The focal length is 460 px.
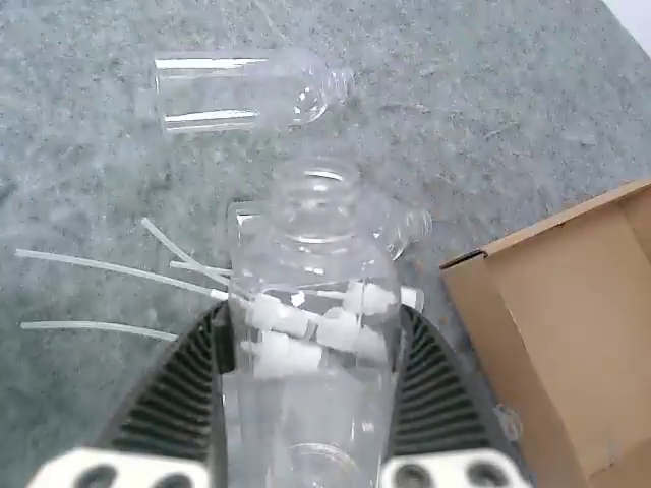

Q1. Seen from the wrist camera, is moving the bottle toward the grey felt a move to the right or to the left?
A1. right

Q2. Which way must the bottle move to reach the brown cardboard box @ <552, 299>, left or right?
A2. right

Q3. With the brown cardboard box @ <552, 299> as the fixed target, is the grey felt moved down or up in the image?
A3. down

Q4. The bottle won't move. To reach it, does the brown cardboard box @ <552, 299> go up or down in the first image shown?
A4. up

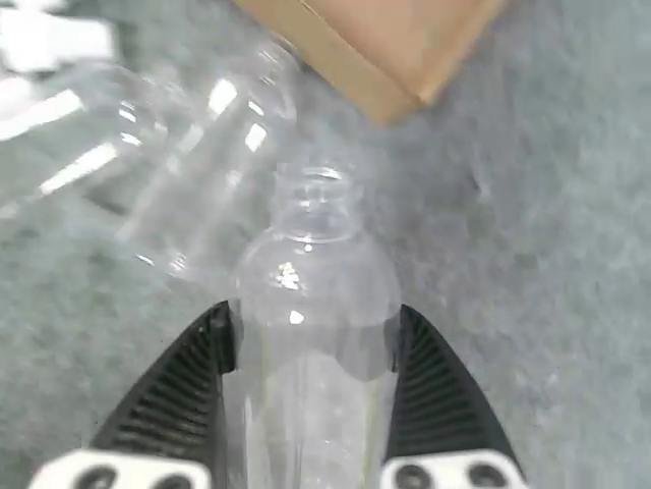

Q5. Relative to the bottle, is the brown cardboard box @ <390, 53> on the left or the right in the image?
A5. right

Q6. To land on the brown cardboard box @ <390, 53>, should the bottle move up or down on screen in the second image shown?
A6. up

